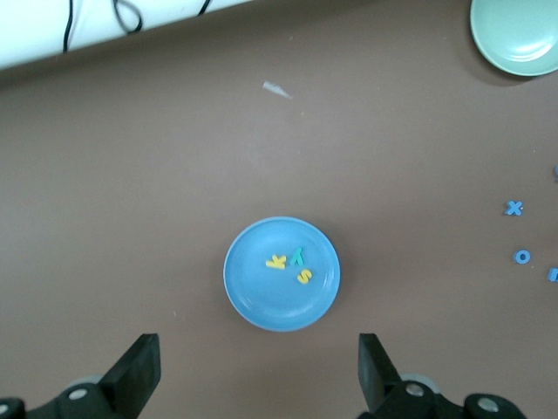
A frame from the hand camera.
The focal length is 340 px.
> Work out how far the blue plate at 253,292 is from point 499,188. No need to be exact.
47 centimetres
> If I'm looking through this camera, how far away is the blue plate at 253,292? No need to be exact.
59 centimetres
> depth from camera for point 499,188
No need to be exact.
59 centimetres
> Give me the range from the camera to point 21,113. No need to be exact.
57 centimetres
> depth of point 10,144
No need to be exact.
58 centimetres
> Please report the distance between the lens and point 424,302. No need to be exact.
60 centimetres
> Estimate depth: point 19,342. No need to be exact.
61 centimetres
